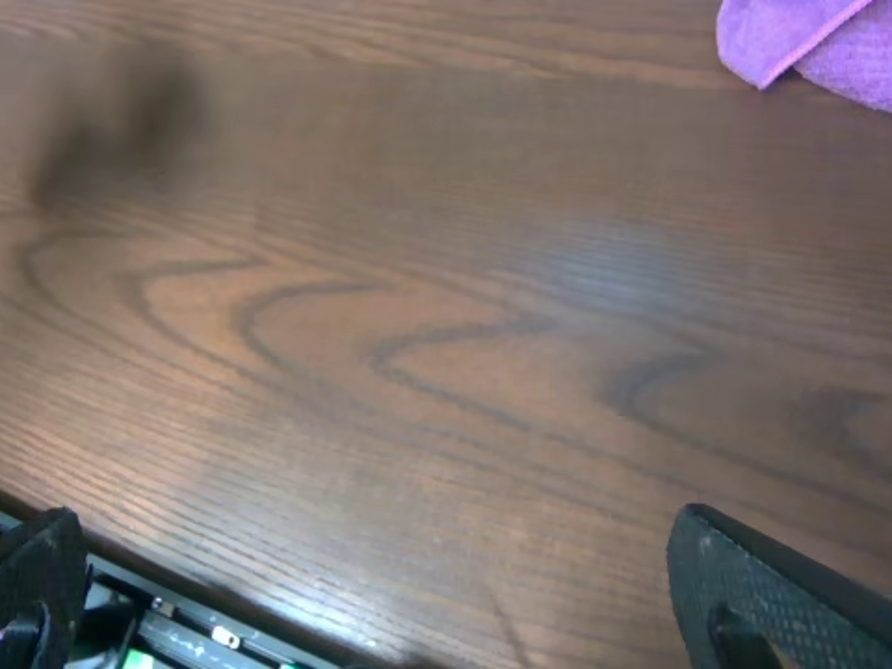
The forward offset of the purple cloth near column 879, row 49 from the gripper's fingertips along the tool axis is 11.7 inches.
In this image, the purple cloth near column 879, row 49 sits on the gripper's right.
